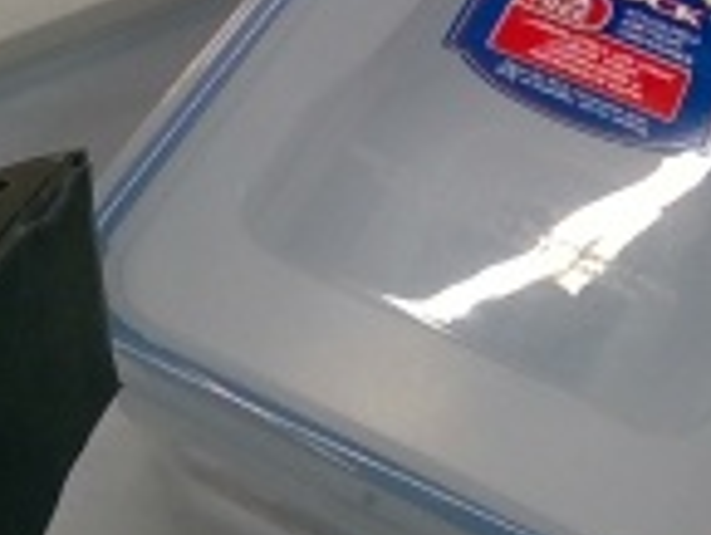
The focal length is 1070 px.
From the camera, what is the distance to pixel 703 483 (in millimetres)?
154

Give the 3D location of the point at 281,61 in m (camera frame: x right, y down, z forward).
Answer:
(-0.013, -0.036, 0.188)

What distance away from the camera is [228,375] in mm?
159

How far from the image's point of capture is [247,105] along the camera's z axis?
18.3 centimetres

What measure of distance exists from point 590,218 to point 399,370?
0.138 ft

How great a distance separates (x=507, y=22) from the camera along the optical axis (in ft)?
0.638

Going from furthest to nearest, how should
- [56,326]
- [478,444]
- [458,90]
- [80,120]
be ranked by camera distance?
[80,120]
[458,90]
[478,444]
[56,326]

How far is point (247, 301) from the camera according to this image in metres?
0.165

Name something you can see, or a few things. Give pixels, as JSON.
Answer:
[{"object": "rectangular clear container", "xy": [551, 179]}]

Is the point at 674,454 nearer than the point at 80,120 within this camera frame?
Yes

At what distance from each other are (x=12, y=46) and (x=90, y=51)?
2.1 cm

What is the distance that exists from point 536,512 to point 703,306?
0.147 ft

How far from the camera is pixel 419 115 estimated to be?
7.19 inches

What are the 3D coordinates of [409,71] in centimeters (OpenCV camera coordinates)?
(1.0, -3.5, 18.7)

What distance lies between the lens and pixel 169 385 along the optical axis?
160mm

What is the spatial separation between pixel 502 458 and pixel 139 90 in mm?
154

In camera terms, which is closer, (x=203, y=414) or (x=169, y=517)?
(x=203, y=414)

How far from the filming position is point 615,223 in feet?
0.574
